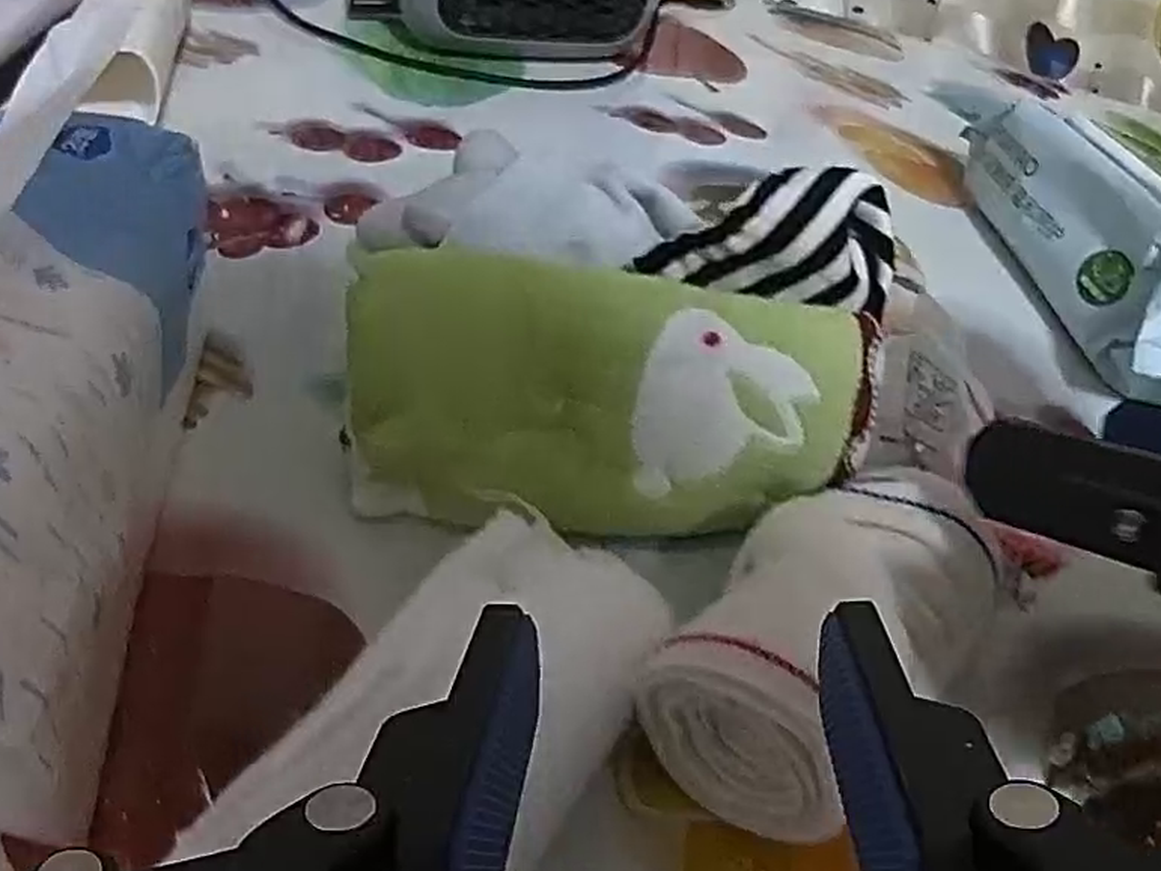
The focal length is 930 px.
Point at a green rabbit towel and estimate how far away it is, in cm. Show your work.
Pixel: (612, 403)
Edge pixels: (349, 374), (862, 433)
Apparent span = sqrt((862 - 349)^2 + (433 - 374)^2) = 516 px
Real span ≈ 10.6 cm
Distance = focal length * real span / apparent span = 930 * 10.6 / 516 = 19.1 cm
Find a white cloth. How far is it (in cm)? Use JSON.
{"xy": [729, 695], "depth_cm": 14.2}
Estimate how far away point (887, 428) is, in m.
0.196
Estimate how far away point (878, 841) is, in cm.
8.3
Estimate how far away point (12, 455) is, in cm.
10.9
